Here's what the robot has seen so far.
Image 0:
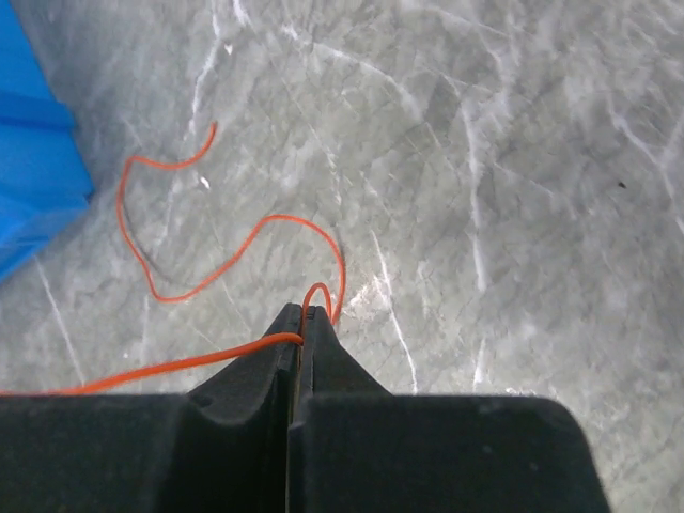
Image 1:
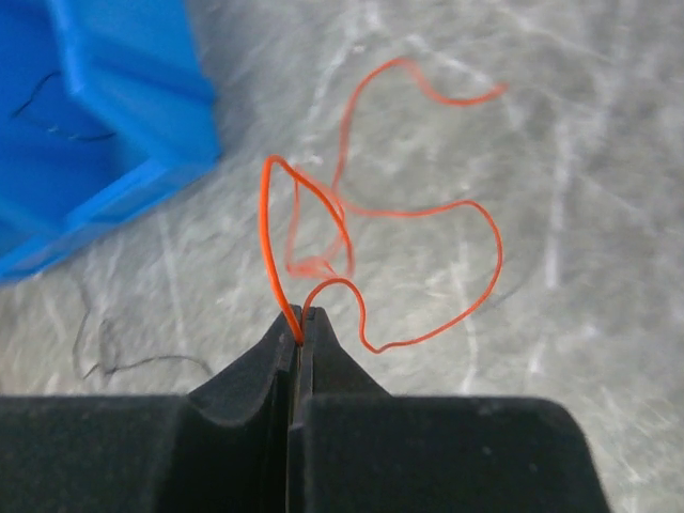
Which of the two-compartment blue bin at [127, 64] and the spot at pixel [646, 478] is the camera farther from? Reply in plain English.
Checking the two-compartment blue bin at [127, 64] against the spot at pixel [646, 478], the farther from the camera turns out to be the two-compartment blue bin at [127, 64].

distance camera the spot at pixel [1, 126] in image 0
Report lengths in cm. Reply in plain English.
Along the camera's viewing axis, the spot at pixel [1, 126] in image 0 is 23.9 cm out.

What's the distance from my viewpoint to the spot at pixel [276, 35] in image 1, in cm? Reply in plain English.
The distance from the camera to the spot at pixel [276, 35] in image 1 comes out to 31.0 cm.

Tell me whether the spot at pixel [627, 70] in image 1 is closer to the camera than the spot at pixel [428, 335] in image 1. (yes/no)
yes

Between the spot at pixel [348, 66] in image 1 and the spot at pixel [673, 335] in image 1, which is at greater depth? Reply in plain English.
Depth comparison of the spot at pixel [348, 66] in image 1 and the spot at pixel [673, 335] in image 1: the farther is the spot at pixel [348, 66] in image 1.

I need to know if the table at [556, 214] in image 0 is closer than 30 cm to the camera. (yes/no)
yes

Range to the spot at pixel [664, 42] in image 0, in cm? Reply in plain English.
The spot at pixel [664, 42] in image 0 lies at roughly 17.7 cm from the camera.

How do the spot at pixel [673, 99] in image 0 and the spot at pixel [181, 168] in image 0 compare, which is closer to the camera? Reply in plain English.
Of the spot at pixel [673, 99] in image 0 and the spot at pixel [181, 168] in image 0, nearest the camera position is the spot at pixel [673, 99] in image 0.

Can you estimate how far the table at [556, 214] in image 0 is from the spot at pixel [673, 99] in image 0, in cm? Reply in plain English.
The estimated distance from the table at [556, 214] in image 0 to the spot at pixel [673, 99] in image 0 is 5.8 cm.

